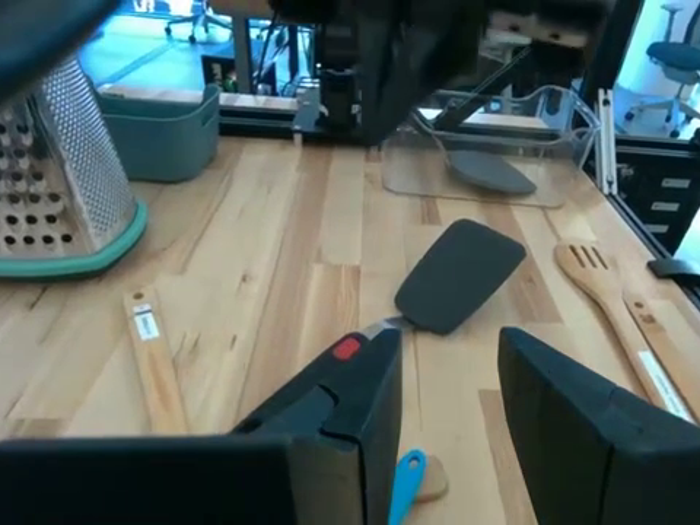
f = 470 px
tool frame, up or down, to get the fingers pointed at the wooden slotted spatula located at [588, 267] It's down in the gripper's frame.
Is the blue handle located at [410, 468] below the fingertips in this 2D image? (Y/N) Y.
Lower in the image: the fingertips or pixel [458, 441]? In the image, pixel [458, 441] appears lower than the fingertips.
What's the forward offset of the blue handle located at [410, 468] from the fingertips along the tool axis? 11.2 centimetres from the fingertips.
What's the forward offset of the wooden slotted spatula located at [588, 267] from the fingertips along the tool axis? 34.5 centimetres from the fingertips.
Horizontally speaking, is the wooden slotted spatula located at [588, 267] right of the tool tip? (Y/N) Y
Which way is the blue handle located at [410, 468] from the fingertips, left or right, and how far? That's 1.1 centimetres to the left.
